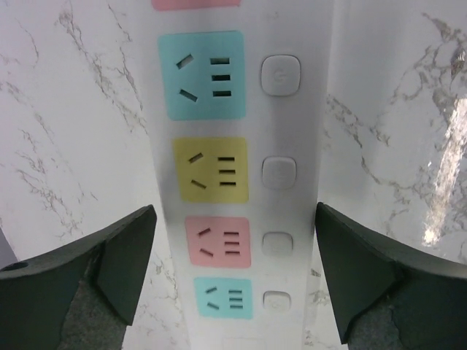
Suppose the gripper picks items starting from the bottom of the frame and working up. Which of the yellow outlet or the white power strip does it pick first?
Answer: the yellow outlet
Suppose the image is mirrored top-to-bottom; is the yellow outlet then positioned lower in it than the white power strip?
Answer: no
